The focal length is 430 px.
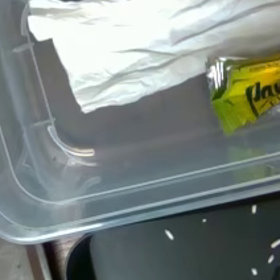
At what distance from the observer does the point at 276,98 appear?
9.04 inches

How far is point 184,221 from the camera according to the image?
0.26 meters

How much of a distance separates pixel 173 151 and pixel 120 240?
0.209 ft

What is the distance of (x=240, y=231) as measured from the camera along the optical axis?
0.869ft

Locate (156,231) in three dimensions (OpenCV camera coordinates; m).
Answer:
(0.009, 0.055, 0.264)

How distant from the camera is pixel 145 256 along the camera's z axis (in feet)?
0.87

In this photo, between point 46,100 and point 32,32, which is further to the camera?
point 46,100

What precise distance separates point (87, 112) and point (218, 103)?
0.07 meters

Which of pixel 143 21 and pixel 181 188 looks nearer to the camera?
pixel 181 188

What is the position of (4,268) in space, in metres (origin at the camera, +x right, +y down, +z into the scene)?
(-0.085, 0.082, 0.260)

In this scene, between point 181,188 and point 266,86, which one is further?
point 266,86

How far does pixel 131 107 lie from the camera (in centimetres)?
25.1

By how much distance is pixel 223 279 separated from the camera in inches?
10.52

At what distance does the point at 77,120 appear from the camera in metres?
0.25

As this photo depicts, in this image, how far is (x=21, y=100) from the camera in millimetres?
246

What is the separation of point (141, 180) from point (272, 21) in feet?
0.35

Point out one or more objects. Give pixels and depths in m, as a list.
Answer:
- crumpled white napkin (227, 1): 0.231 m

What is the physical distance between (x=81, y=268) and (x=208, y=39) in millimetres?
153
